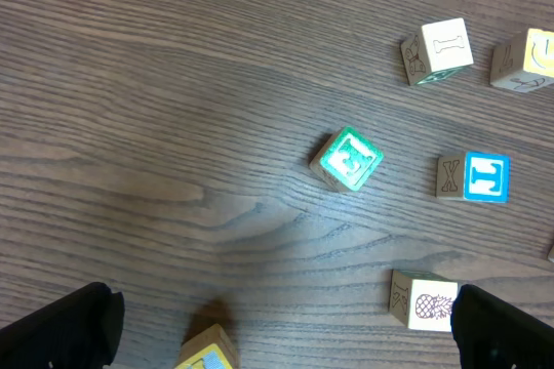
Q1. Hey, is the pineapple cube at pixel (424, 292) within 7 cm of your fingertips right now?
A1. No

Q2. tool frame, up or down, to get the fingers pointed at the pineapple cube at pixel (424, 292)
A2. Down

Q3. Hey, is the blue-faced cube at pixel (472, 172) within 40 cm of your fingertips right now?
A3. Yes

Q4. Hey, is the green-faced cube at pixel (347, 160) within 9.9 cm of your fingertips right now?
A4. No

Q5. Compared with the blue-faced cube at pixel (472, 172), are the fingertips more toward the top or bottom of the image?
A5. Bottom

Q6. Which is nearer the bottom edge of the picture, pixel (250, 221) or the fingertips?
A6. The fingertips

